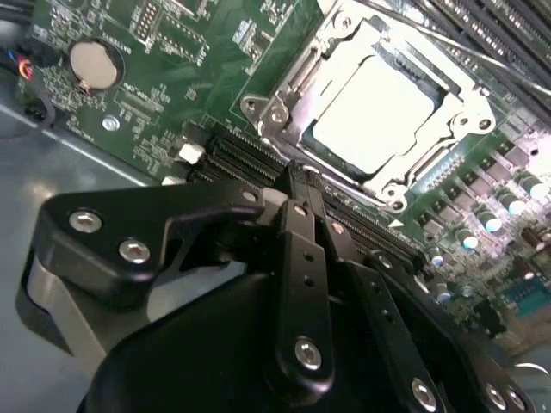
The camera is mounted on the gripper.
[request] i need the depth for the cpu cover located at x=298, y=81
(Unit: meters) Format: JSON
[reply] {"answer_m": 0.145}
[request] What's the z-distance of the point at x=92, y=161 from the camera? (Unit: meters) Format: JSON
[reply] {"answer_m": 0.168}
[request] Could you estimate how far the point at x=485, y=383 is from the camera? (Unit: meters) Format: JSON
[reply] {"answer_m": 0.079}
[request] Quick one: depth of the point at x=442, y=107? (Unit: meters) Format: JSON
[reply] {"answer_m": 0.148}
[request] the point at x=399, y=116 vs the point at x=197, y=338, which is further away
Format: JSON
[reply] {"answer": "point at x=399, y=116"}
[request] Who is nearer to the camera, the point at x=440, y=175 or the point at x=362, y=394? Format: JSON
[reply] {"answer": "point at x=362, y=394"}
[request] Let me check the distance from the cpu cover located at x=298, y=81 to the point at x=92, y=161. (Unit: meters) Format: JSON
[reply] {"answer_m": 0.107}
